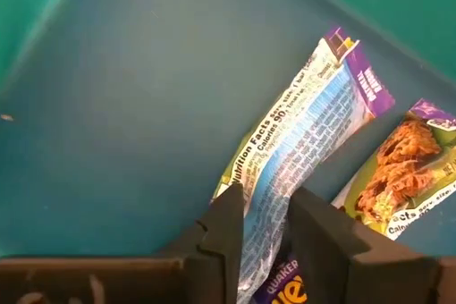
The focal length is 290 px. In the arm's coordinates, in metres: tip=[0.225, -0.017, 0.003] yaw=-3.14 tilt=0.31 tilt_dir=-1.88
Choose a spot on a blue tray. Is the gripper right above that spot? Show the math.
Blue tray: pixel (85, 116)
Spot straight below the gripper: (267, 193)
Gap right in the picture ≈ -0.073 m
Gap up in the picture ≈ 0.029 m
Picture right, in the arm's axes = (cos(yaw), sin(yaw)) = (cos(-3.14), sin(-3.14)) = (-1.000, -0.002)
Picture up, in the arm's axes = (-sin(yaw), cos(yaw)) = (0.002, -1.000)
Move = gap right × picture right + gap up × picture up = -0.073 × (-1.000, -0.002) + 0.029 × (0.002, -1.000) = (0.073, -0.029) m
Goal = tip + move = (0.225, -0.017) + (0.073, -0.029) = (0.298, -0.046) m
Length of the move = √(0.073² + (-0.029)²) = 0.079 m
Lined up (within 0.02 m)? 0.079 ≥ 0.02, so no
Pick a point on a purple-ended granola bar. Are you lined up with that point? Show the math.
Purple-ended granola bar: pixel (295, 156)
Spot straight below the gripper: (267, 193)
Gap right in the picture ≈ 0.011 m
Gap up in the picture ≈ 0.014 m
Picture right, in the arm's axes = (cos(yaw), sin(yaw)) = (cos(-3.14), sin(-3.14)) = (-1.000, -0.002)
Picture up, in the arm's axes = (-sin(yaw), cos(yaw)) = (0.002, -1.000)
Move = gap right × picture right + gap up × picture up = 0.011 × (-1.000, -0.002) + 0.014 × (0.002, -1.000) = (-0.011, -0.014) m
Goal = tip + move = (0.225, -0.017) + (-0.011, -0.014) = (0.214, -0.031) m
Length of the move = √((-0.011)² + (-0.014)²) = 0.018 m
Lined up (within 0.02 m)? 0.018 < 0.02, so yes
